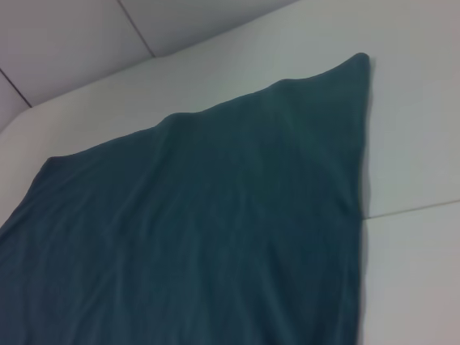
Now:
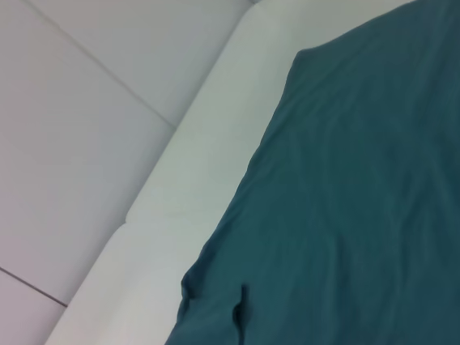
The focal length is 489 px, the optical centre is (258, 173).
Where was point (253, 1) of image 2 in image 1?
[29, 104]
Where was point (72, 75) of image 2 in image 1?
out of view
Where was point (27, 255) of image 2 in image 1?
out of view
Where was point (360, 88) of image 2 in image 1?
[89, 197]
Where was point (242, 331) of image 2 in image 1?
out of view
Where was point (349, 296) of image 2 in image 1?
out of view
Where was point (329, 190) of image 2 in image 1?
[33, 289]
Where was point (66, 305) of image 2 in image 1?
out of view
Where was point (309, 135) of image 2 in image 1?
[35, 237]
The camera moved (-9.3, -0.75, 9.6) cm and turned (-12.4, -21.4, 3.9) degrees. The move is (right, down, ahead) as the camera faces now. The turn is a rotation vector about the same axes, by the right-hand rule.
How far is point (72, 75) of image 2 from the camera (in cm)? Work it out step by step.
In image 1: out of view, so can't triangulate
Depth ≈ 85.8 cm
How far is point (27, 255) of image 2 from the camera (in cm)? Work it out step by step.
In image 1: out of view, so can't triangulate
Depth ≈ 78.5 cm
